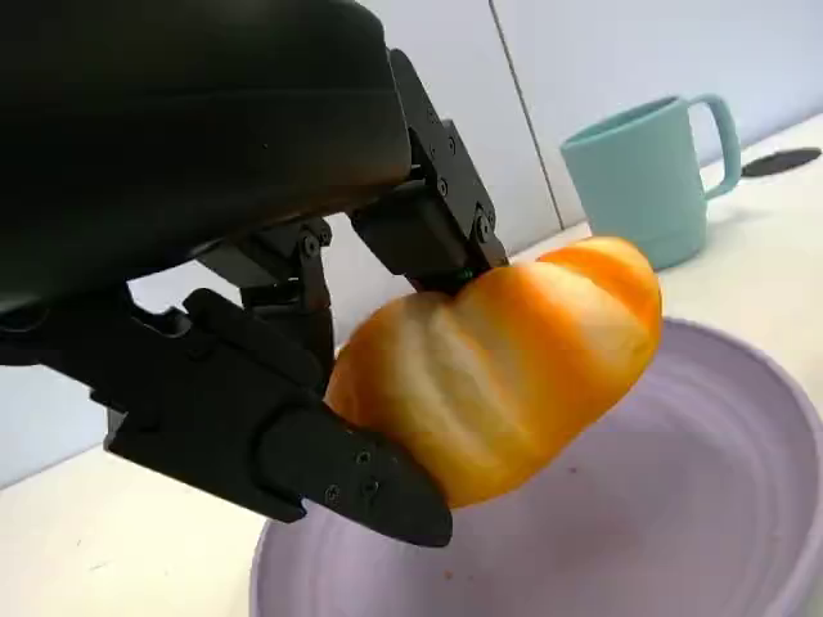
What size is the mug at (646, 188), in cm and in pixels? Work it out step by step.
Actual span ~ 11.1 cm
Endpoints: (585, 213), (739, 152)
Span in pixels = sqrt((739 - 585)**2 + (213 - 152)**2) = 166 px
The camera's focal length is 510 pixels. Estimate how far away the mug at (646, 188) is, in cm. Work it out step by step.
Distance from the camera = focal length * actual span / span in pixels = 510 * 11.1 / 166 = 34.1 cm
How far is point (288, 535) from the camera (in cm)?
21.0
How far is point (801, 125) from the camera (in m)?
0.51
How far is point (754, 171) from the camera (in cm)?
45.2
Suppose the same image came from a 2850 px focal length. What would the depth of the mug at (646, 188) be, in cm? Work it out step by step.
Distance from the camera = focal length * actual span / span in pixels = 2850 * 11.1 / 166 = 190.6 cm
